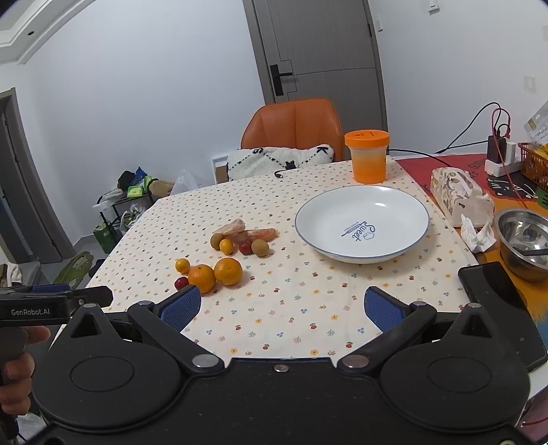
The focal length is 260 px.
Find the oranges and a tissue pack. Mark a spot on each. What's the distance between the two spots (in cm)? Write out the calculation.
Oranges: pixel (228, 270), depth ≈ 34.1 cm
Tissue pack: pixel (459, 197), depth ≈ 33.3 cm
Difference in the image plane ≈ 37.0 cm
Depth difference = 34.1 - 33.3 = 0.8 cm
Straight-line distance = √(difference in the image plane² + depth difference²) = √(37.0² + 0.8²) = 37.0 cm
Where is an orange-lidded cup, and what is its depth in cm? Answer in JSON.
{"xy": [369, 157], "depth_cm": 51.2}
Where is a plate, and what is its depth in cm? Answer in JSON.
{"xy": [343, 257], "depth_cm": 30.6}
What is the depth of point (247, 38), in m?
1.442
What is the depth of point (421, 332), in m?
0.069
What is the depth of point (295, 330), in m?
0.270
